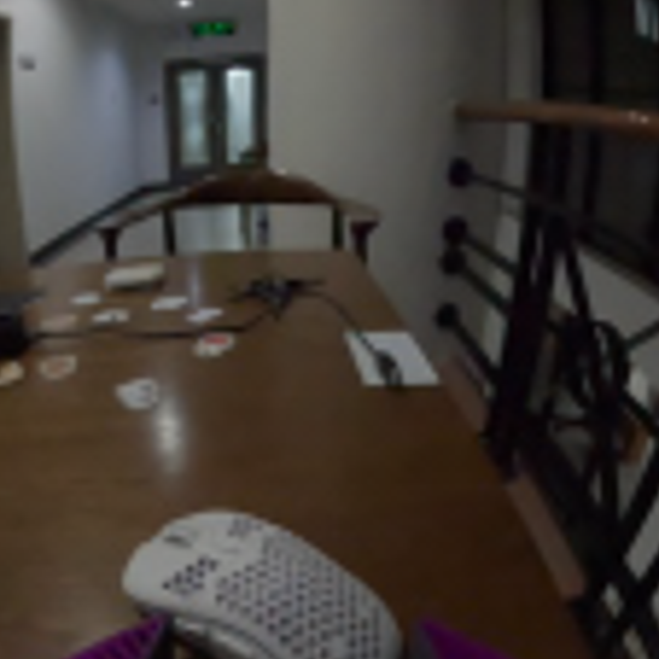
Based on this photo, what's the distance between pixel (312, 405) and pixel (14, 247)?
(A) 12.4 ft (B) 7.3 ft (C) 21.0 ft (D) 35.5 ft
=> (A) 12.4 ft
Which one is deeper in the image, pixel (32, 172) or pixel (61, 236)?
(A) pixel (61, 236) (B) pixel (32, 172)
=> (A) pixel (61, 236)
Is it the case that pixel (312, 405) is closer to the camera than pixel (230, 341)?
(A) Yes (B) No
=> (A) Yes
